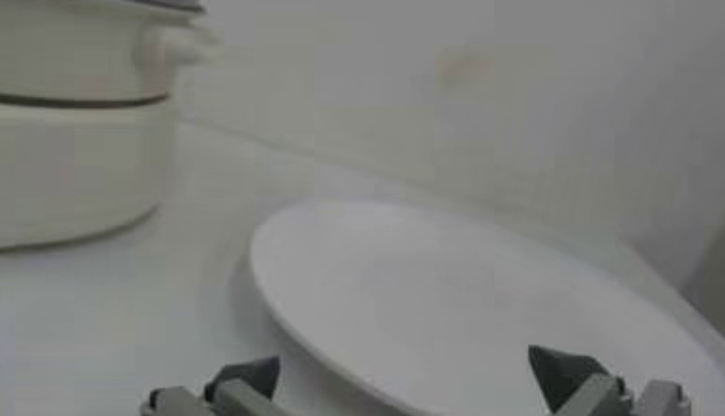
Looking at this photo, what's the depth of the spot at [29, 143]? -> I'd say 33.0 centimeters.
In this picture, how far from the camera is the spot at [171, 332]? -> The depth is 32.5 centimeters.
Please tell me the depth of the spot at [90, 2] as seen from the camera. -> Roughly 31.9 centimeters.
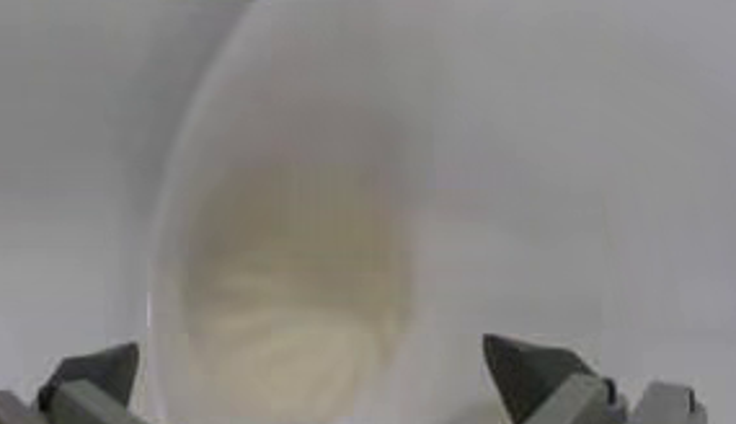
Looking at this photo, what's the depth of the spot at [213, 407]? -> I'd say 29.9 centimeters.
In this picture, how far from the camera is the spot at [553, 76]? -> The depth is 31.9 centimeters.
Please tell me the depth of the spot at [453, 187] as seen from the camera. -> Roughly 31.7 centimeters.
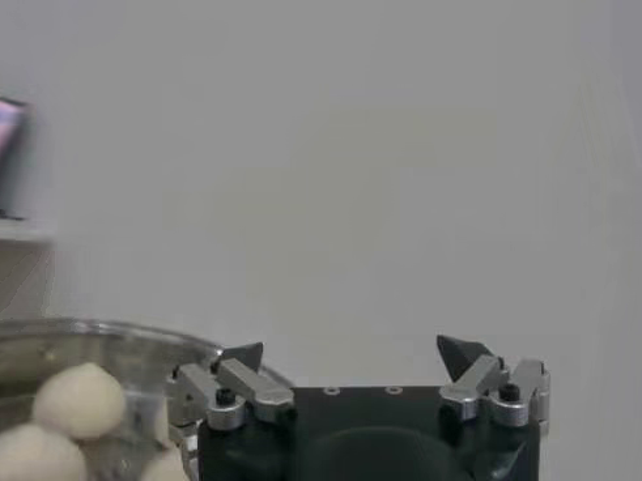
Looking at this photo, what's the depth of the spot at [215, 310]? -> I'd say 72.9 centimeters.
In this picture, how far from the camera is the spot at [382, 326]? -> The depth is 61.7 centimeters.
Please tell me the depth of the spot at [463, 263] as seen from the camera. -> Roughly 58.0 centimeters.
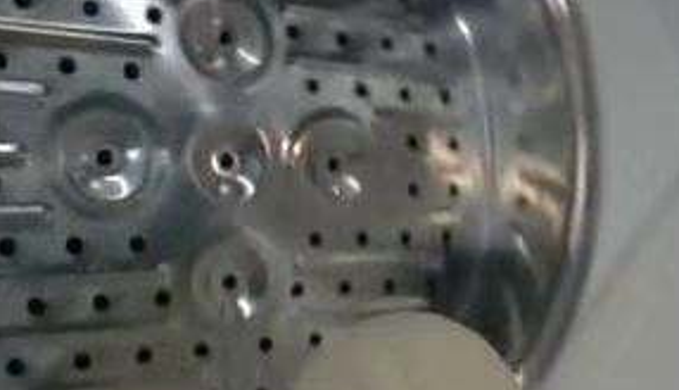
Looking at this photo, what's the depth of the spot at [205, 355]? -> I'd say 33.4 centimeters.
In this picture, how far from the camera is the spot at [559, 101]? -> The depth is 35.9 centimeters.
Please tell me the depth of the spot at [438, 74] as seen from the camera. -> Roughly 39.7 centimeters.
